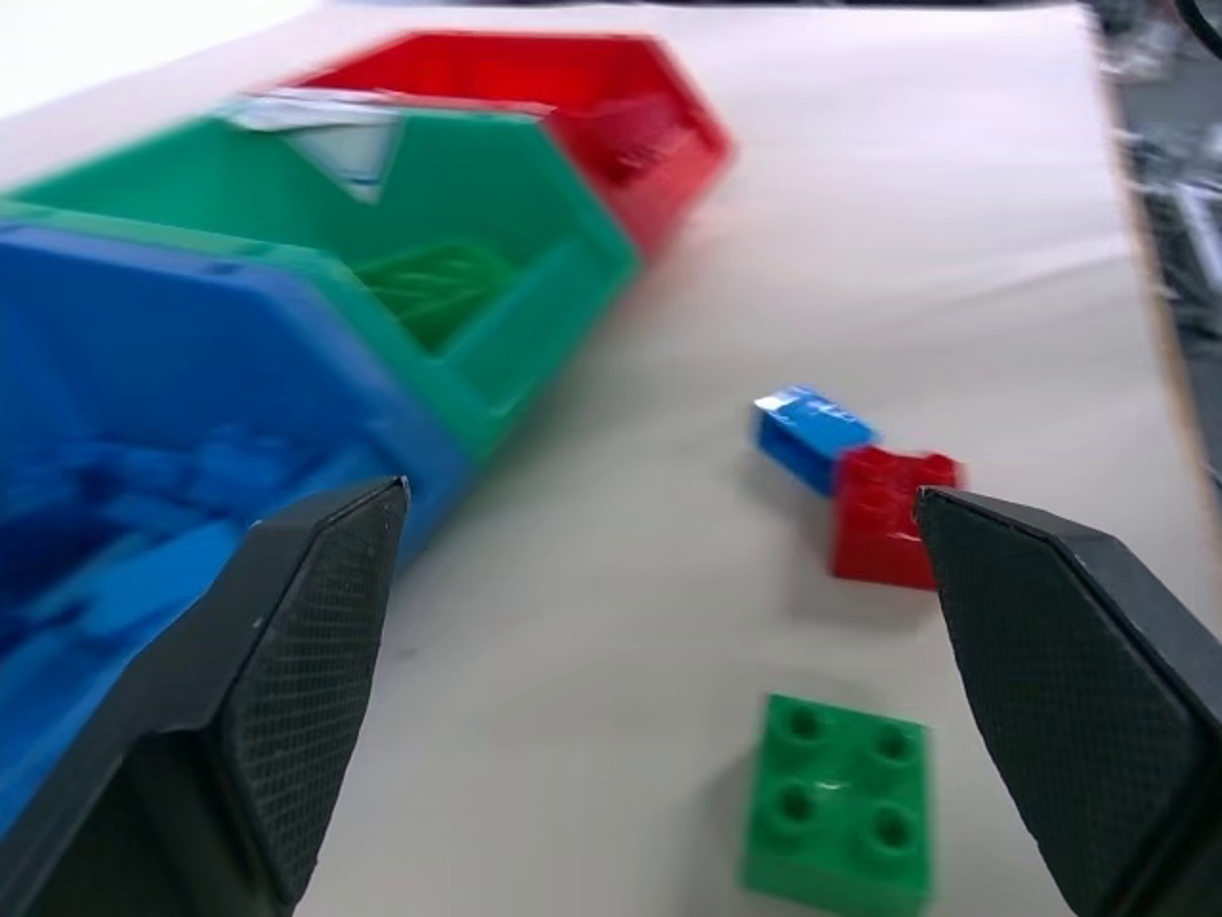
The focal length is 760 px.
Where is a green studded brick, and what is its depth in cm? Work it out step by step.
Position in the image: (841, 801)
Edge pixels: (751, 795), (930, 823)
Apparent span = √((930 - 751)² + (823 - 795)²) = 181 px
Physical span ≈ 3.1 cm
Distance = focal length · physical span / apparent span = 760 · 3.1 / 181 = 13.0 cm
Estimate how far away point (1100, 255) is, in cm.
32.4
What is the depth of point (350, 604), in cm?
8.0
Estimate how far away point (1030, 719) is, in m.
0.08
